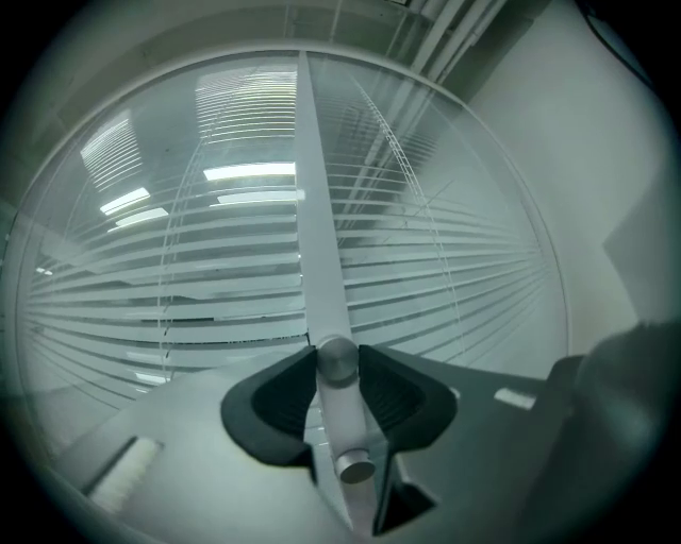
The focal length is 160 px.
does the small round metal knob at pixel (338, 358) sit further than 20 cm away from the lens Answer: Nope
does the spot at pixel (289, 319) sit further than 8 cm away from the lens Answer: Yep
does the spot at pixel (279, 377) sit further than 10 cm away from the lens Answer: Nope
